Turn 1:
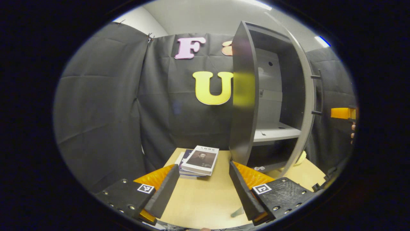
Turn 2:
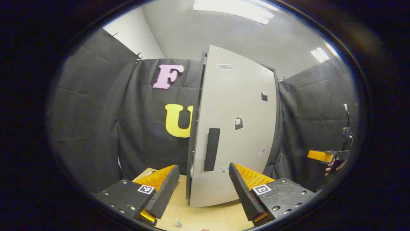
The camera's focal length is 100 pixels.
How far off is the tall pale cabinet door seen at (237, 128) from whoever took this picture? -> about 38.3 cm
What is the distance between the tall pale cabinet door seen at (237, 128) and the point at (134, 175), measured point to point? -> about 116.8 cm
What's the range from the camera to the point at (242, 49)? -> about 182.9 cm
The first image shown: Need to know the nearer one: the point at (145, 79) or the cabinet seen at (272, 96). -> the cabinet seen at (272, 96)
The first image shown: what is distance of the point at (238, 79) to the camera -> about 50.1 cm
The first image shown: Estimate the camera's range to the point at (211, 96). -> about 80.9 cm
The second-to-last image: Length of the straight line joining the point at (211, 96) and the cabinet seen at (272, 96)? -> about 48.2 cm
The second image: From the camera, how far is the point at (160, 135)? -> about 84.3 cm
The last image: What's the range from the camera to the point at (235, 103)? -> about 38.6 cm
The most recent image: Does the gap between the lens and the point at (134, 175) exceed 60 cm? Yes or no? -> yes
